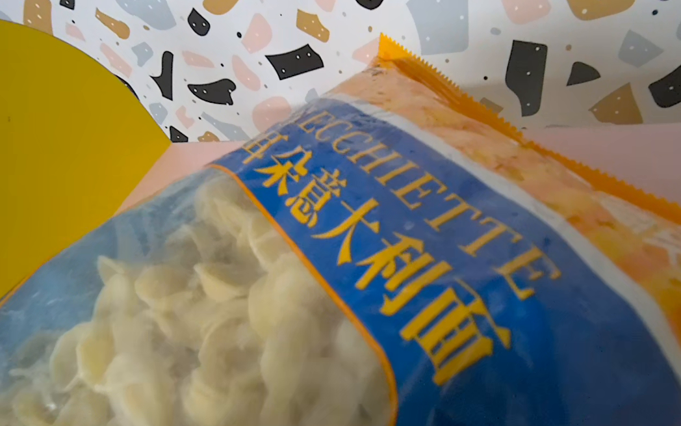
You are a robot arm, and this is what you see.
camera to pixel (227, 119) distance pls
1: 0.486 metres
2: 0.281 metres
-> 1
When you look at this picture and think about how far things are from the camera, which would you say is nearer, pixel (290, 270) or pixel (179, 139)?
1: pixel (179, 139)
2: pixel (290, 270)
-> 2
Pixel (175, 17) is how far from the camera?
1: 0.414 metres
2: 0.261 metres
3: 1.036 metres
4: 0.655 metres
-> 1
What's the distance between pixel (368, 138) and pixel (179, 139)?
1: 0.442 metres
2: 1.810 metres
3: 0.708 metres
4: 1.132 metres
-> 1
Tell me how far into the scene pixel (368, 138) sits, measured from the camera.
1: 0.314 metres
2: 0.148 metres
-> 2
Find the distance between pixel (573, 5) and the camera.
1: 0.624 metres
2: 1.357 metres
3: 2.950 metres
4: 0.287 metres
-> 4
